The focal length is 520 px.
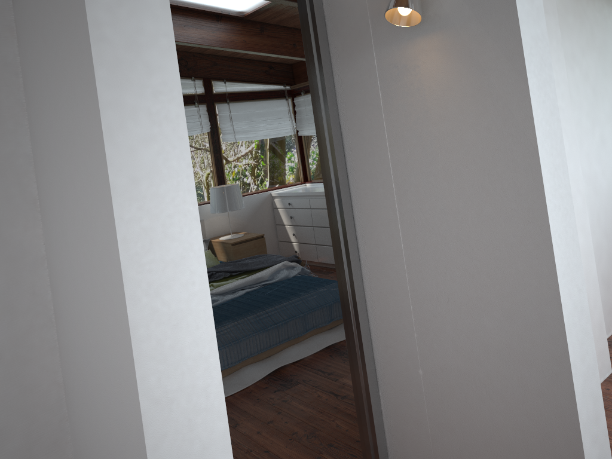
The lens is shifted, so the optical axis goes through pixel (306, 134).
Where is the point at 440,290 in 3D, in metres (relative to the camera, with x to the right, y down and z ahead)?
(0.45, 0.52, 1.75)

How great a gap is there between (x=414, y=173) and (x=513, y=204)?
1.19 feet

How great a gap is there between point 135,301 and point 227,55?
5897mm

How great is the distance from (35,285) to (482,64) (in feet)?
4.43

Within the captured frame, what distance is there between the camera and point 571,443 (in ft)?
4.77

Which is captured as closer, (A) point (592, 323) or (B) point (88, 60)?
(B) point (88, 60)

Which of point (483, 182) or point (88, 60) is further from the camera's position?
point (483, 182)

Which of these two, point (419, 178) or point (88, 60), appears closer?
point (88, 60)

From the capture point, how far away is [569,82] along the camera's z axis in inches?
127

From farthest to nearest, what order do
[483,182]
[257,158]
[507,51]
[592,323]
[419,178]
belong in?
[257,158] → [592,323] → [419,178] → [483,182] → [507,51]

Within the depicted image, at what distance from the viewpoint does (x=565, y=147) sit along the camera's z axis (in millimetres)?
2718

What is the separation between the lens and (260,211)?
21.4 ft

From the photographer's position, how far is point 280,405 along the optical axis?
9.67 ft

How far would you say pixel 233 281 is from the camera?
4.49 meters

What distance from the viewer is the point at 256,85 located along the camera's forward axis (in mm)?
6836

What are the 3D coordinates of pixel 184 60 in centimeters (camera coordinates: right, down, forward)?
(-146, -90, 629)

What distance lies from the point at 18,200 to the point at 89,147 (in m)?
0.47

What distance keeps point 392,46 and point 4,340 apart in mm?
1407

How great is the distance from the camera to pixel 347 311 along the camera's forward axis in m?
2.04

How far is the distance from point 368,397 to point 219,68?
16.8 ft

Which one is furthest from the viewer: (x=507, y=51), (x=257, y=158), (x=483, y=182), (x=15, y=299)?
(x=257, y=158)

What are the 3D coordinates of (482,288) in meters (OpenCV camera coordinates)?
(0.55, 0.48, 1.63)

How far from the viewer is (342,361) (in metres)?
3.41
